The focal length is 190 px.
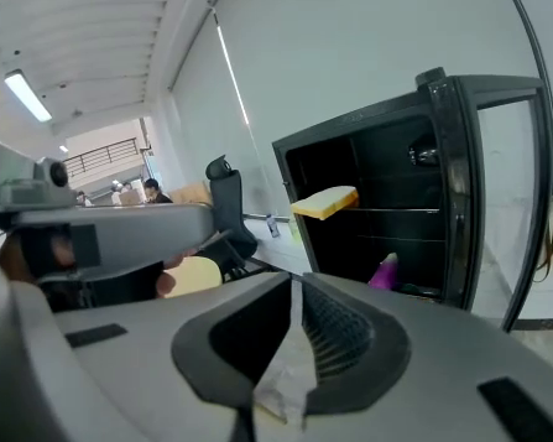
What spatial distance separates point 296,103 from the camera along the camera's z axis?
0.975 metres

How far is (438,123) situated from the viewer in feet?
0.504

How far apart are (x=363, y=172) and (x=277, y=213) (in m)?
1.135

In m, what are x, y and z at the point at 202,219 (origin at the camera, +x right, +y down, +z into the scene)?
(-0.040, 0.000, 0.100)

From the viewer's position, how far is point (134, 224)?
3.03 inches

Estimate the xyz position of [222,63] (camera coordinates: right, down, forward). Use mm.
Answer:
(-516, -1332, 1256)

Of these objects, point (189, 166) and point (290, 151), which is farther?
point (189, 166)

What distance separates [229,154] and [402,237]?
1723 mm

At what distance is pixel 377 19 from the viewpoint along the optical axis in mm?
435

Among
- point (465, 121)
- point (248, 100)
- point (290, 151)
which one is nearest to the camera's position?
point (465, 121)

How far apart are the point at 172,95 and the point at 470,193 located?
3453mm

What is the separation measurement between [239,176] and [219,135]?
774 mm

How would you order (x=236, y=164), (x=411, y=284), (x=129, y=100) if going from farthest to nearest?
(x=129, y=100), (x=236, y=164), (x=411, y=284)

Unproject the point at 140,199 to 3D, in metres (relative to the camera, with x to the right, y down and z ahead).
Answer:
(-3.059, -0.357, 3.772)

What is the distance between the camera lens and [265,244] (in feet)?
5.357

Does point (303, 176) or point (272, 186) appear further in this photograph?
point (272, 186)

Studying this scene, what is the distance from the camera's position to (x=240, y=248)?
1.430m

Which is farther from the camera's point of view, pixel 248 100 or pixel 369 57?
pixel 248 100

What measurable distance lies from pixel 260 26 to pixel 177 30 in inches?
45.48

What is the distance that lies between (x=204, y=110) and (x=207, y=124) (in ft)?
0.510

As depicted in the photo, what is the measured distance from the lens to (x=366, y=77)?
628 mm

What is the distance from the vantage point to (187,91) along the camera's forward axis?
1916 mm

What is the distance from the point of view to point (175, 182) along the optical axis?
318.6 centimetres
